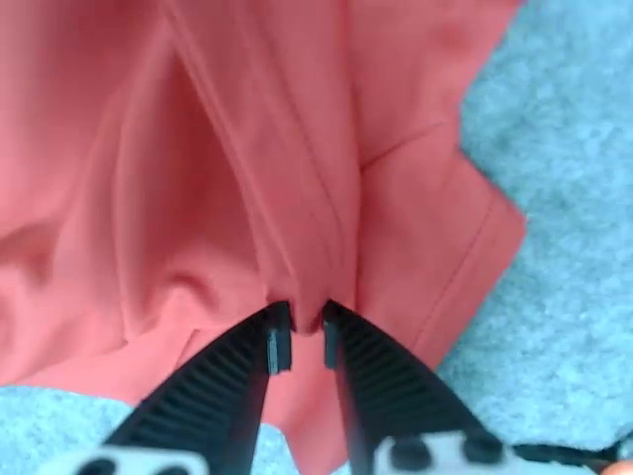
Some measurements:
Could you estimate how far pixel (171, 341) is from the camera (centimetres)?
14.3

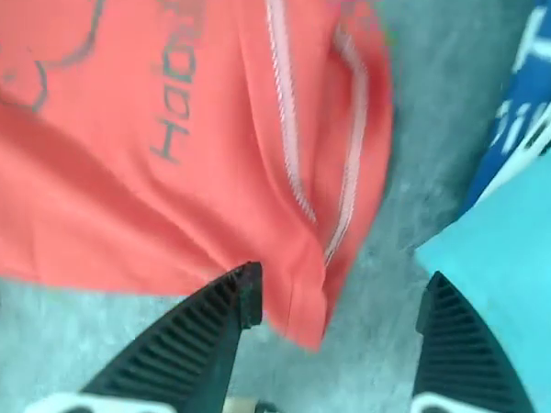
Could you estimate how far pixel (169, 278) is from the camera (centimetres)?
22.1

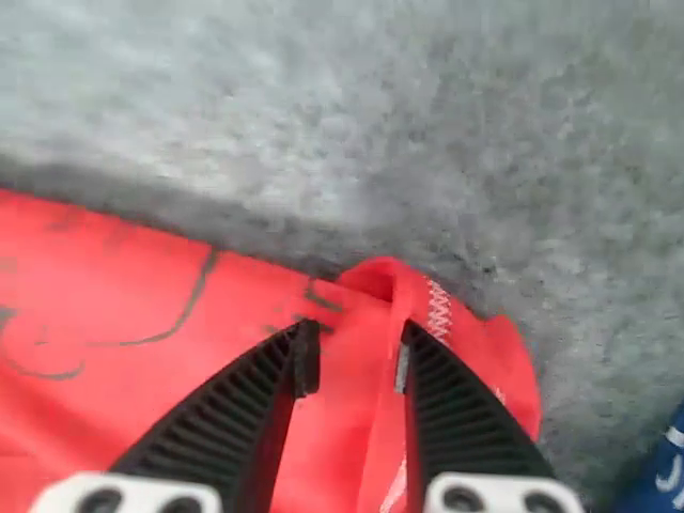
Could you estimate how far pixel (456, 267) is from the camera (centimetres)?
14.2

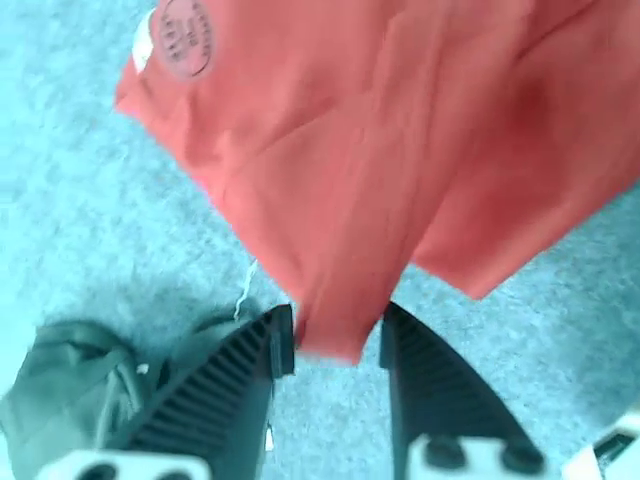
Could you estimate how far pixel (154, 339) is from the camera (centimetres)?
26.8

